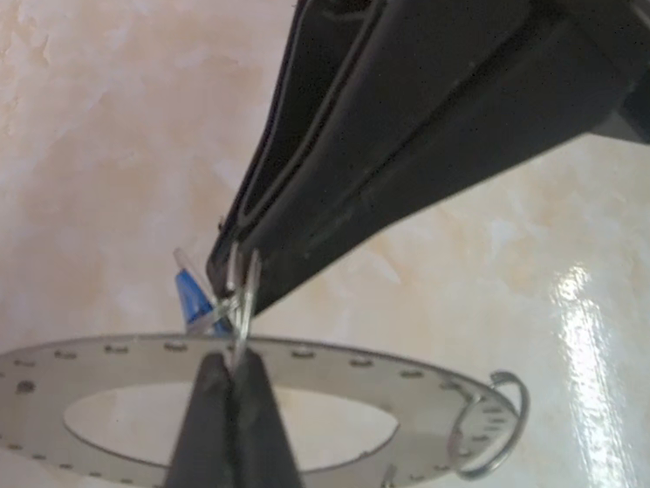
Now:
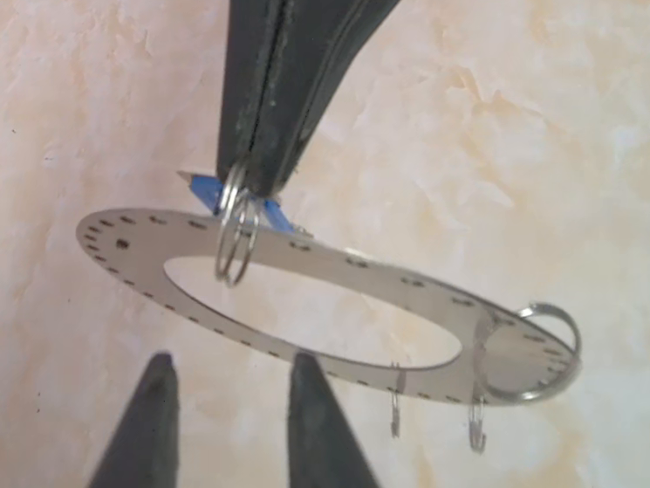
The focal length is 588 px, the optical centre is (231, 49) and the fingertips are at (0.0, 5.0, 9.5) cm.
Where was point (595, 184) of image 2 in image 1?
[473, 271]
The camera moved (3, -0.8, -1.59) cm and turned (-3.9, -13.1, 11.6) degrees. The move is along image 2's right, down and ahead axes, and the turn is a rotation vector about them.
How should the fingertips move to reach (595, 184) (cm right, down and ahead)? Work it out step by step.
Match in image 1: (473, 271)
Lens distortion: small
With the camera's turn undone = (473, 271) rotated by (3.9, 13.1, -11.6) degrees = (684, 181)
Disparity in x = 684 - 595 = 89 px
Pixels from centre = 684 - 231 = 453 px
Depth = (focal length * move right - pixels from centre * move ahead) / disparity = (588 * 3 - 453 * (-1.59)) / 89 = (1764 - (-720.27)) / 89 = 2484.27 / 89 = 27.9 cm
Right of the camera ≈ 17.4 cm
Down from the camera ≈ 6.0 cm
From the fingertips = (right, down, depth) - fingertips = (17.4, 6.0, 27.9) - (0.0, 5.0, 9.5) = (17.4, 1.0, 18.4) cm
Between the fingers? no
